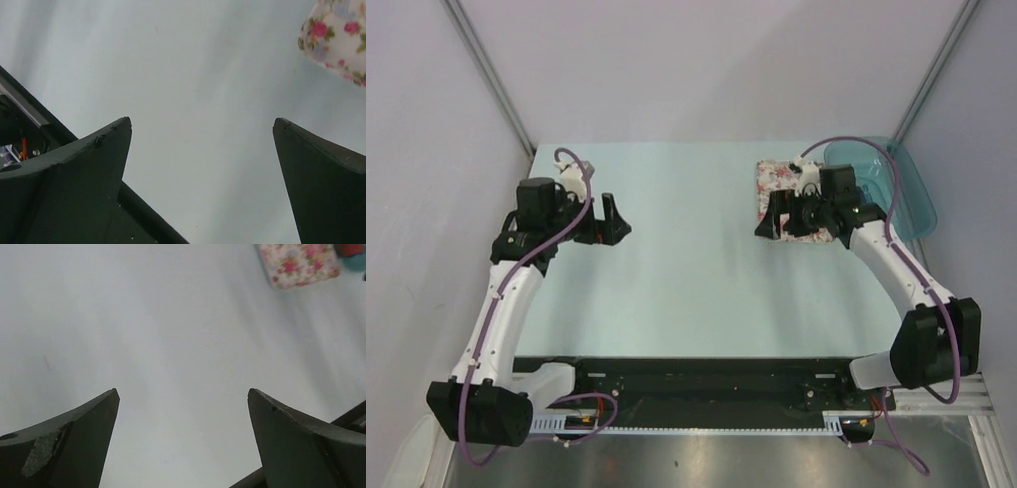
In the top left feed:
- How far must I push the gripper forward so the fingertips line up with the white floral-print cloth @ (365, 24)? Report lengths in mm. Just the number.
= 132
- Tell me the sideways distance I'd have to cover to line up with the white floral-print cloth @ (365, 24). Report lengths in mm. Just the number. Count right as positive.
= +166
